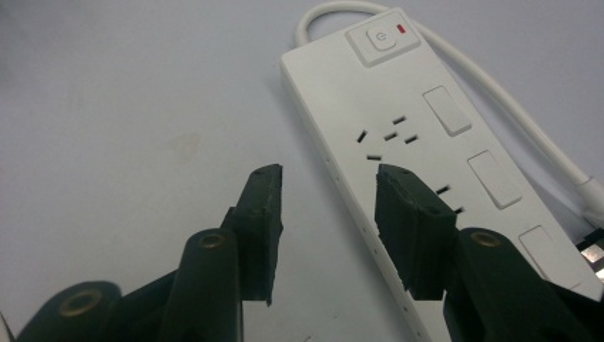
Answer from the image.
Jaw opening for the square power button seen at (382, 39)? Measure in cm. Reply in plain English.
The square power button seen at (382, 39) has a width of 4 centimetres.
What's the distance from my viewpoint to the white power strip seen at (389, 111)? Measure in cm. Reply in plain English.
The white power strip seen at (389, 111) has a depth from the camera of 17 centimetres.
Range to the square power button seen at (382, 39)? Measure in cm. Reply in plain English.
The estimated depth of the square power button seen at (382, 39) from the camera is 18 centimetres.
